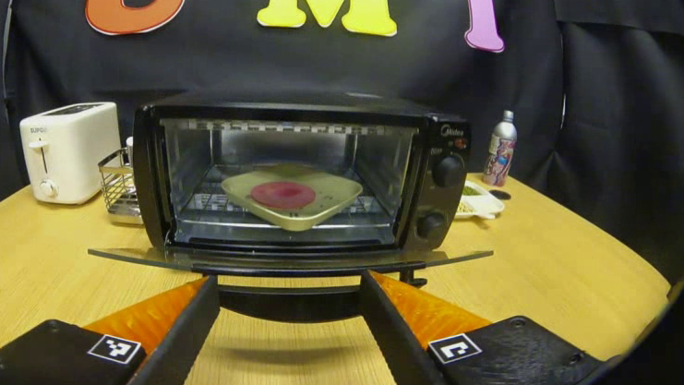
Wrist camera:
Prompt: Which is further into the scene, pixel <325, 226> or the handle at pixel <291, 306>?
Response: pixel <325, 226>

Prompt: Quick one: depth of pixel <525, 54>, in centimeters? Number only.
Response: 68.3

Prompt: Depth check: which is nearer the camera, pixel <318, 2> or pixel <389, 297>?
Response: pixel <389, 297>

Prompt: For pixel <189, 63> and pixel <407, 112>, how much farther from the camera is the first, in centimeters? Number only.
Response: 21.8

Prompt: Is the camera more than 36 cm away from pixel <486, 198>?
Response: yes

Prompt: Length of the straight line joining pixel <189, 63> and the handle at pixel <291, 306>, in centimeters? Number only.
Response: 56.9

